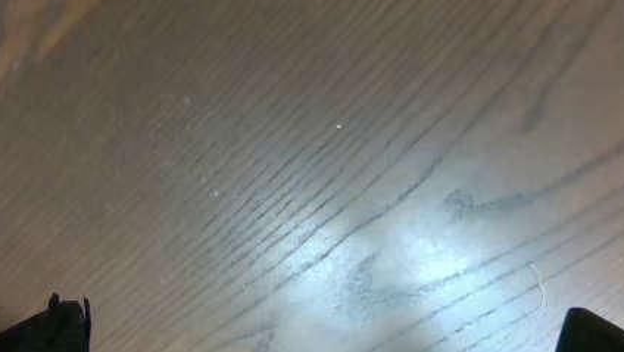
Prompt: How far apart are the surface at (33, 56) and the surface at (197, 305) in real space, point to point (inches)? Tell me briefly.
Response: That's roughly 5.9 inches.

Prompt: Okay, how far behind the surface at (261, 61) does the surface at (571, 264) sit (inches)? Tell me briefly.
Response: Something like 2.0 inches.

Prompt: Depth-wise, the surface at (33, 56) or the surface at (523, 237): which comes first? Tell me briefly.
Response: The surface at (33, 56) is closer to the camera.

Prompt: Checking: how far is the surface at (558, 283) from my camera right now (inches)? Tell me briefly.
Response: Roughly 10.7 inches.

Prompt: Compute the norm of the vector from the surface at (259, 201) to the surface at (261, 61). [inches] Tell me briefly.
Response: Around 2.8 inches, point to point.

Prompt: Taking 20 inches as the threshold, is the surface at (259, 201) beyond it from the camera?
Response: No.

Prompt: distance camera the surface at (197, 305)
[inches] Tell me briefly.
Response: That's 10.5 inches.

